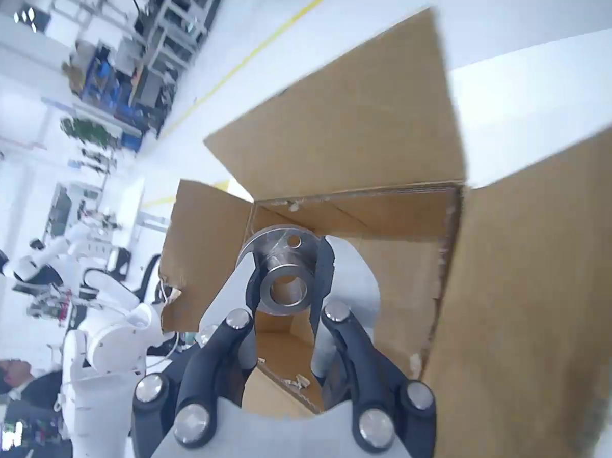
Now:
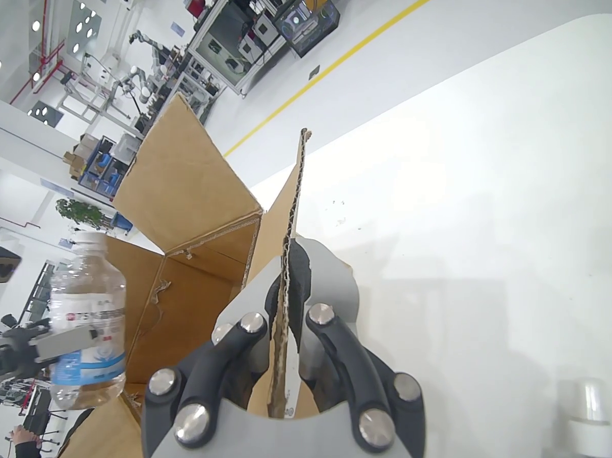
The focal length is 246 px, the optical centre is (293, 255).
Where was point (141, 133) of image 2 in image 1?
[141, 35]
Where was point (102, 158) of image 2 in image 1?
[100, 67]
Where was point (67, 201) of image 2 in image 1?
[71, 120]
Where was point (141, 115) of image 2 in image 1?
[140, 13]
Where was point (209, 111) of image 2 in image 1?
[217, 7]
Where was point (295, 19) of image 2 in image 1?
out of view
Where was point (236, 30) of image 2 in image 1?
out of view
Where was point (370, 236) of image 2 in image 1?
hidden
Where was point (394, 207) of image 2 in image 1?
[469, 183]
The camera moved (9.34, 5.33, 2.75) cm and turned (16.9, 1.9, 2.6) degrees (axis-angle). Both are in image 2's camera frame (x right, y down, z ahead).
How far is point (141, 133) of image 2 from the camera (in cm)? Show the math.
Match in image 1: (141, 35)
Lens distortion: too large to triangulate
Estimated depth ≈ 477.4 cm
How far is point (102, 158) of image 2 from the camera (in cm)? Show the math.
Match in image 1: (100, 67)
Lens distortion: too large to triangulate
Estimated depth ≈ 493.5 cm
